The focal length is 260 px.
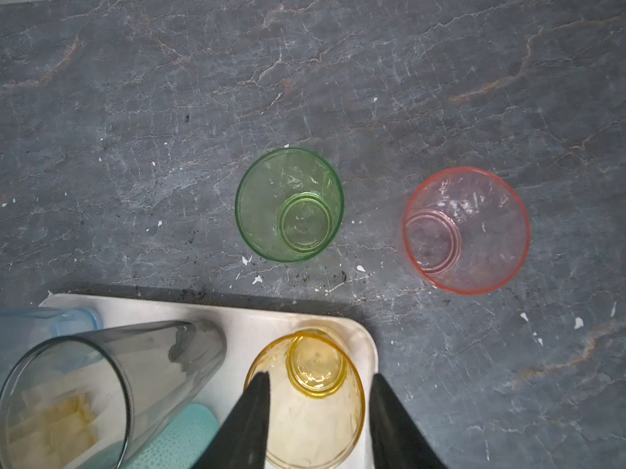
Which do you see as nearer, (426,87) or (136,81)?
(426,87)

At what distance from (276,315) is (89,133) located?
12.61 inches

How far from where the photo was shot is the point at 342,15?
0.311 m

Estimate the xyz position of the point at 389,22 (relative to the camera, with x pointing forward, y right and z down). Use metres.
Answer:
(0.302, 0.089, -0.230)

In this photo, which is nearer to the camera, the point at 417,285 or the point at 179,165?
the point at 417,285

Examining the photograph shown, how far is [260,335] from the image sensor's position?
0.276 meters

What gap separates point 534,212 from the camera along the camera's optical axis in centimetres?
25.9

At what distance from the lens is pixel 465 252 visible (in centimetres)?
26.2

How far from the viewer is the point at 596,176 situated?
0.255 metres

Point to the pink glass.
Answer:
[465, 230]

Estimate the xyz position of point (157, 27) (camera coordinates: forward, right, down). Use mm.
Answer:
(343, -198, -249)

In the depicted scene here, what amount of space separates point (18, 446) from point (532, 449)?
38.2cm

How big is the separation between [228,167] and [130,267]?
15.6 centimetres

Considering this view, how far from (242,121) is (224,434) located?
0.305m

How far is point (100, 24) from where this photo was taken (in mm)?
355

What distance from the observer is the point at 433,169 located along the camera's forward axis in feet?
0.907

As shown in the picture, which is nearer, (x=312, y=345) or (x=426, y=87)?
(x=312, y=345)

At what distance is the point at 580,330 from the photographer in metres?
0.241
